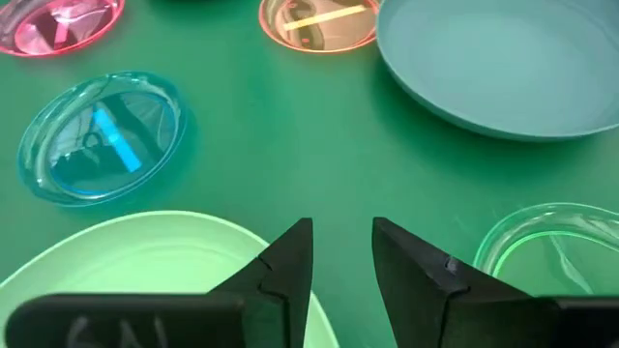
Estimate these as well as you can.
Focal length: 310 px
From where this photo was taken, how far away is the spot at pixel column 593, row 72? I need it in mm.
283

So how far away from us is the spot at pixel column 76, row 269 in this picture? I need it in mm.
227

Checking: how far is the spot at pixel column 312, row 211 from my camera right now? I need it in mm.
257

